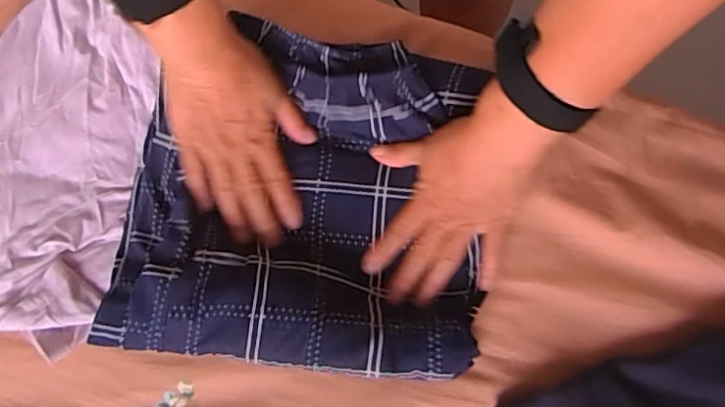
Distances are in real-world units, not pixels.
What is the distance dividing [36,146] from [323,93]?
24.0 centimetres

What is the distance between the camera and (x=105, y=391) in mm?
439

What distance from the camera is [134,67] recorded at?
46.5 centimetres

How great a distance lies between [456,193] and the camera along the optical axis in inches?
16.29

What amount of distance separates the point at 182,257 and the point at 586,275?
12.18 inches

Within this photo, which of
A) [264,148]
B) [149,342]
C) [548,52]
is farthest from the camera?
[264,148]

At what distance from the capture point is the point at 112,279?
1.423 feet

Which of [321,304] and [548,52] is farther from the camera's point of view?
[321,304]

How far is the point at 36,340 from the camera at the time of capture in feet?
1.422

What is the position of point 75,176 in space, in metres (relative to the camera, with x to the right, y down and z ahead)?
(-0.238, -0.023, 0.460)

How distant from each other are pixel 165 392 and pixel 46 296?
0.391ft

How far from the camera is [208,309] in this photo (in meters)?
0.394

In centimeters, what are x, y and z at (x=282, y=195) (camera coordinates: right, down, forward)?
(-6.4, -0.6, 44.4)

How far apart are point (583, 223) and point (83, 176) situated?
1.332 feet

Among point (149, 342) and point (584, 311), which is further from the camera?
point (584, 311)

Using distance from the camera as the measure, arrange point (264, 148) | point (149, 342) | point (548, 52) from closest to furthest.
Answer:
point (548, 52), point (149, 342), point (264, 148)

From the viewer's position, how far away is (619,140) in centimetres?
47.9

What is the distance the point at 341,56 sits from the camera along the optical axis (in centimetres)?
45.1

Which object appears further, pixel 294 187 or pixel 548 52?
pixel 294 187

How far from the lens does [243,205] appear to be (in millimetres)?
439

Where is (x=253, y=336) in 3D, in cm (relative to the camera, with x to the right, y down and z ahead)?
(-7.7, 9.4, 39.9)

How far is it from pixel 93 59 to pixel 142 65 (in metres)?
0.045

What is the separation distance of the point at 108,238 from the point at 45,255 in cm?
4.8
